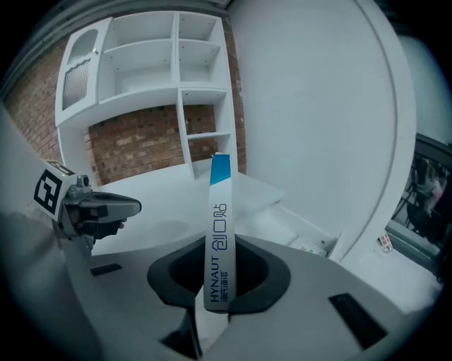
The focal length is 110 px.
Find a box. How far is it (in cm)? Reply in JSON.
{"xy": [218, 233], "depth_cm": 8.8}
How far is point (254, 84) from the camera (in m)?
0.62
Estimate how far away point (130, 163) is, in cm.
61.9
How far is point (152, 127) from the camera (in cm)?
62.3
